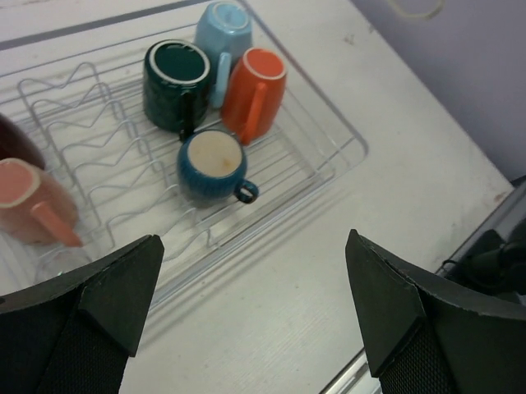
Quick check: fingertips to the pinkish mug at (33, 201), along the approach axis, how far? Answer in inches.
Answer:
4.1 in.
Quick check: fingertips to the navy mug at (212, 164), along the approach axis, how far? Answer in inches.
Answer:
7.5 in.
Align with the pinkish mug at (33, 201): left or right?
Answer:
Left.
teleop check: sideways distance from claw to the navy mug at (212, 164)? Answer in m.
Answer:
Left: 0.053 m.
